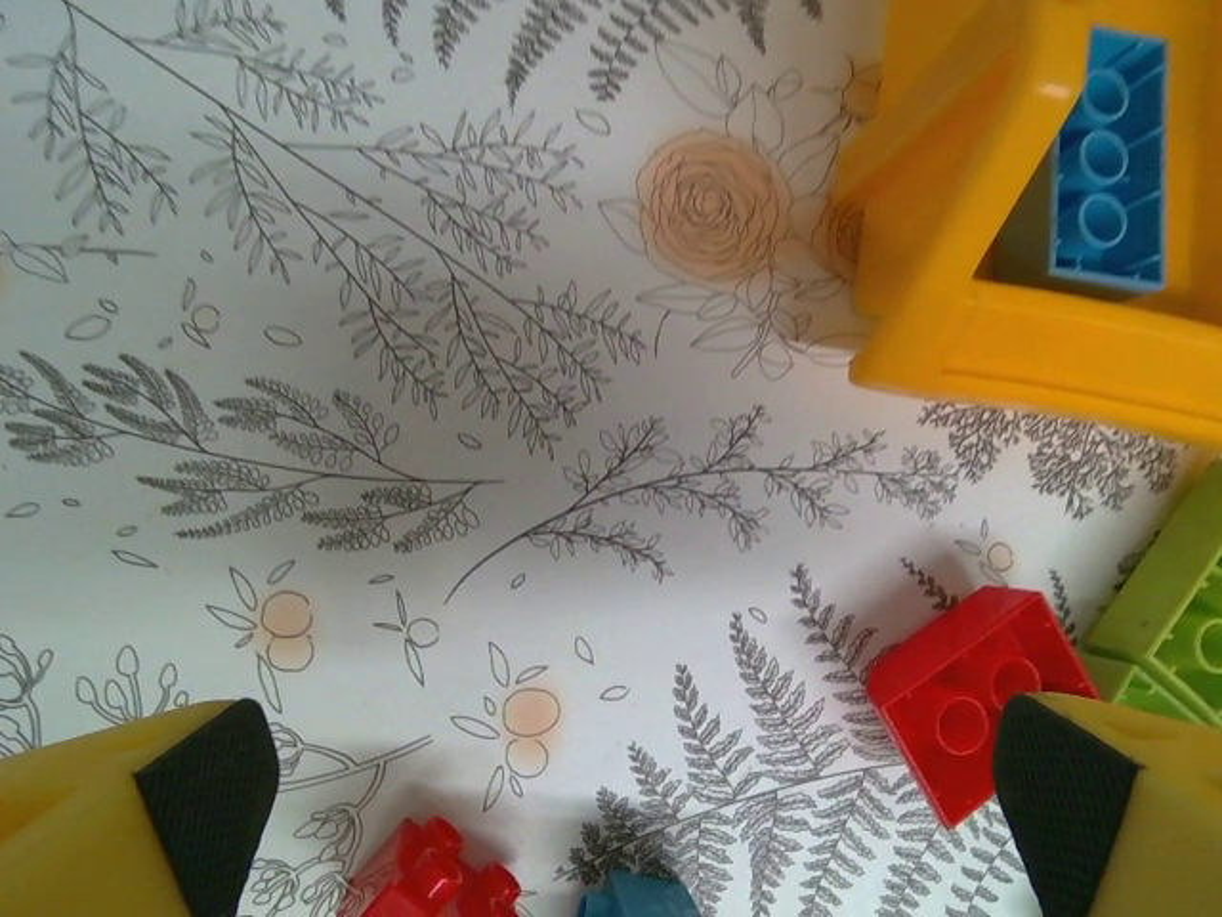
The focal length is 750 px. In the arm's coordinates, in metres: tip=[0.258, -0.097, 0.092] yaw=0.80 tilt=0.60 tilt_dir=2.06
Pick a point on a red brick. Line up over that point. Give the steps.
Red brick: at (978, 698)
Going straight down, the gripper lands at: (559, 649)
Error right in the picture ≈ 0.092 m
Error up in the picture ≈ -0.012 m
Picture right, in the arm's axes = (cos(yaw), sin(yaw)) = (cos(0.80), sin(0.80)) = (0.697, 0.717)
Picture up, in the arm's axes = (-sin(yaw), cos(yaw)) = (-0.717, 0.697)
Move = error right × picture right + error up × picture up = 0.092 × (0.697, 0.717) + (-0.012) × (-0.717, 0.697) = (0.073, 0.058) m
Goal = tip + move = (0.258, -0.097) + (0.073, 0.058) = (0.331, -0.039) m
Distance to move = √(0.073² + 0.058²) = 0.093 m
Lined up before moving (within 0.02 m)? 0.093 ≥ 0.02, so no
